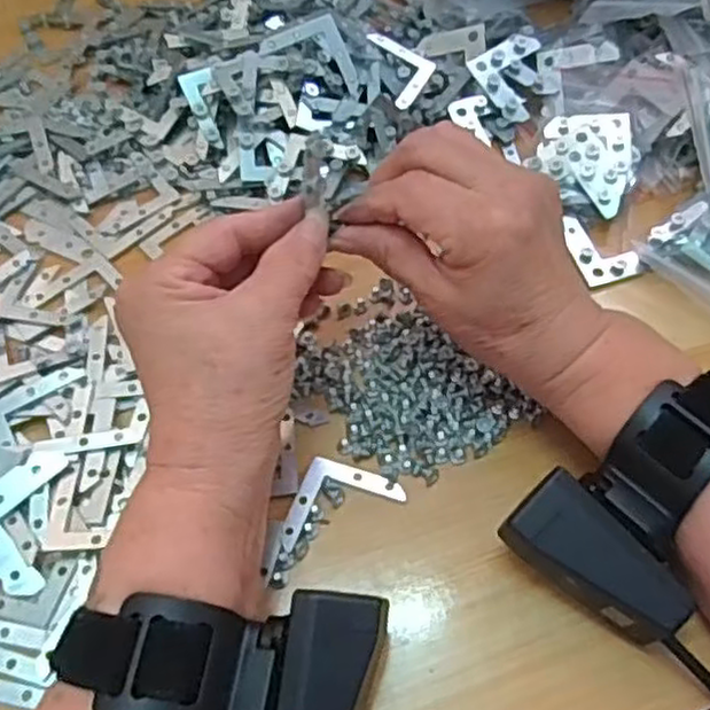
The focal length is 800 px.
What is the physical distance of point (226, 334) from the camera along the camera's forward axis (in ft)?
0.92

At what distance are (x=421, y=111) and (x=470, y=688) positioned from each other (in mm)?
298

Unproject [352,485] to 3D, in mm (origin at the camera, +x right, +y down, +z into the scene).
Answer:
(0, 55, 342)

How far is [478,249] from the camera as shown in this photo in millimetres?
282

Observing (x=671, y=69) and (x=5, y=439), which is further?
(x=671, y=69)

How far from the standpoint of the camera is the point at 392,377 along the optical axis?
364 millimetres

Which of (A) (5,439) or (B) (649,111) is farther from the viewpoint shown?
(B) (649,111)

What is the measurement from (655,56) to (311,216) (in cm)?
24.6

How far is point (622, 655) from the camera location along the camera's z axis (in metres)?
0.30

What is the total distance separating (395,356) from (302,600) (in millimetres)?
129

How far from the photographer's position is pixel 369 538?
1.091 ft

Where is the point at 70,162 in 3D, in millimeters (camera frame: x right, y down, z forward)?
(-150, -103, 440)

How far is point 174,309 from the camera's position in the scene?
285mm

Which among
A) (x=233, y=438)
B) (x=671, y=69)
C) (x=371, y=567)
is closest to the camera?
(x=233, y=438)

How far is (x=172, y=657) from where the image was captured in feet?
0.84

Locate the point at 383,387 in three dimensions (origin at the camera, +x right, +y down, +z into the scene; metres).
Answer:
(0.014, 0.014, 0.362)

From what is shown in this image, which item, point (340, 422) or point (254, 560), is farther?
point (340, 422)

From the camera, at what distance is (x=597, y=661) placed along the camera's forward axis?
0.998 feet

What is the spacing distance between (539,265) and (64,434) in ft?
0.69

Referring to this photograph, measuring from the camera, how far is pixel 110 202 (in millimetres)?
430

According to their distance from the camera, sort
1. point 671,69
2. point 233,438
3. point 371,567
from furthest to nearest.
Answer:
point 671,69 > point 371,567 > point 233,438

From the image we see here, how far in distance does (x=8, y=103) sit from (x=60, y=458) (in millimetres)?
233

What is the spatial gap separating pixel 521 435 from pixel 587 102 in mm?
206
